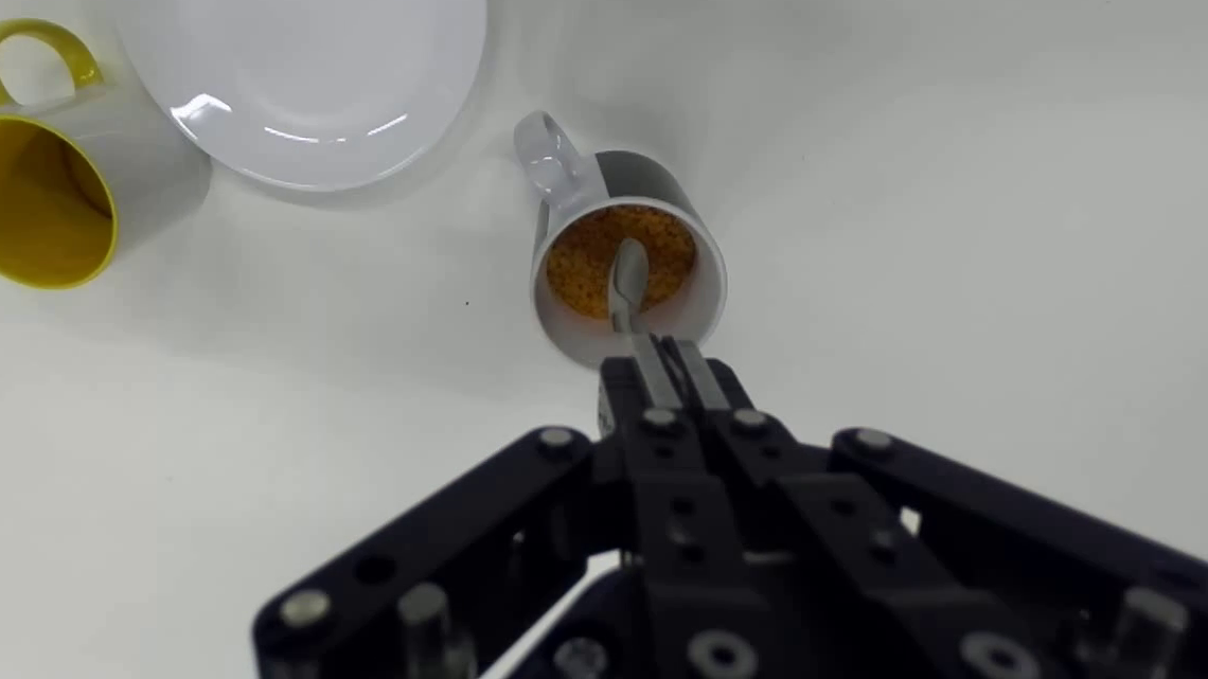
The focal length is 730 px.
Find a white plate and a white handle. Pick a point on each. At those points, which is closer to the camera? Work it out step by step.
White plate: pixel (301, 20), depth ≈ 37.7 cm
White handle: pixel (565, 174), depth ≈ 32.5 cm
Comparison: 32.5 < 37.7
Closer to the camera: white handle
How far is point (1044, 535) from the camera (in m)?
0.098
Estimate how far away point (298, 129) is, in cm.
39.9
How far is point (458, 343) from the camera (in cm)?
45.5
